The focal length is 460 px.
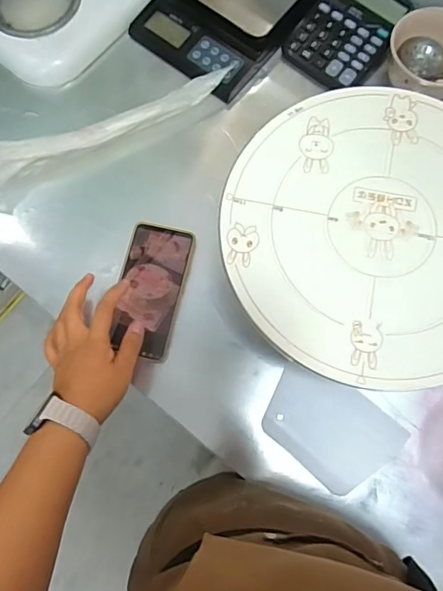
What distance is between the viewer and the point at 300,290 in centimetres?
41.1

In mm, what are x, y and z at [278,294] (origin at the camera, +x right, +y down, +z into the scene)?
(51, -1, 410)

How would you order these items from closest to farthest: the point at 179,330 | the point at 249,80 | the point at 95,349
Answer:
the point at 95,349 → the point at 179,330 → the point at 249,80

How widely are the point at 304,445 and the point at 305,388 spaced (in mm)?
62

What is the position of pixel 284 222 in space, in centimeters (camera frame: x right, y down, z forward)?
(5.8, -6.8, 42.5)

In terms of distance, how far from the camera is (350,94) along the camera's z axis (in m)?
0.461

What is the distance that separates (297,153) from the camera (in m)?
0.439

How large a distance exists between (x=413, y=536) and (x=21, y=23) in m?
0.822

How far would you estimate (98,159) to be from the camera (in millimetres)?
589

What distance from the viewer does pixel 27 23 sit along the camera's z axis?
2.093 ft

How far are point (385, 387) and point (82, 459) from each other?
0.919 feet

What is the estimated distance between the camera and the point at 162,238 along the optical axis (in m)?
0.560

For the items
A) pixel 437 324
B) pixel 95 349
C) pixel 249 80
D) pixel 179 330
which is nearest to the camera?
pixel 437 324

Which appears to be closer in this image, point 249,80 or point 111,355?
point 111,355

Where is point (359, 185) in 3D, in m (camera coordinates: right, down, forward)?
(0.131, -0.104, 0.432)

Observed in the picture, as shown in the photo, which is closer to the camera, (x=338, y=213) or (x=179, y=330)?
(x=338, y=213)

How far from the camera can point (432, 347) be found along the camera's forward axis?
393 millimetres

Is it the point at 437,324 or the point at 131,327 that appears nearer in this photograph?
the point at 437,324

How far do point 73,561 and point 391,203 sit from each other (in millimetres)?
1271

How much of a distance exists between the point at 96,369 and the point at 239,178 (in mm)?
236

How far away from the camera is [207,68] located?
61.6cm

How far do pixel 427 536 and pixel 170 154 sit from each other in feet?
1.791

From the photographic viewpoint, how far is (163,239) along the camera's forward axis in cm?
56.0
